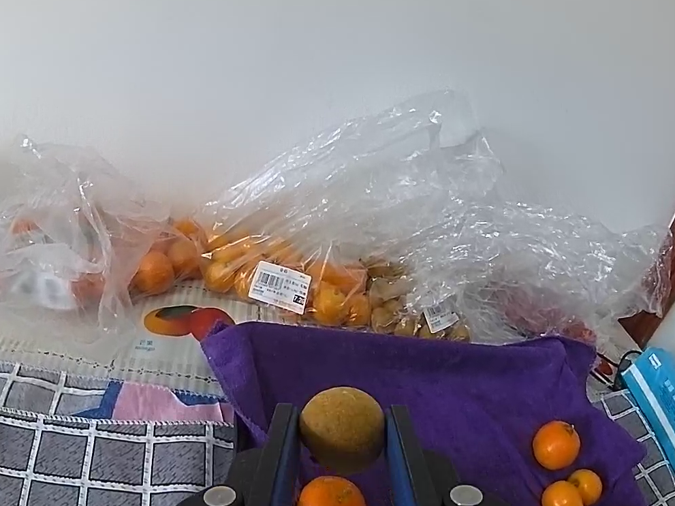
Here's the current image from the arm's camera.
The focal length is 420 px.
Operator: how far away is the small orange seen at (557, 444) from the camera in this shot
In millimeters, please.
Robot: 301 mm
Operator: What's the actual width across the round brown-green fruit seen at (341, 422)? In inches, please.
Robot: 0.9 in
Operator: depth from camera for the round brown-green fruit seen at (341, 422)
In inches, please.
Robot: 4.3 in
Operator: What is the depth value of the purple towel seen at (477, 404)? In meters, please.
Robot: 0.353 m
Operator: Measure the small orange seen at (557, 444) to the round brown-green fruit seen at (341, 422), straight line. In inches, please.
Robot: 10.9 in
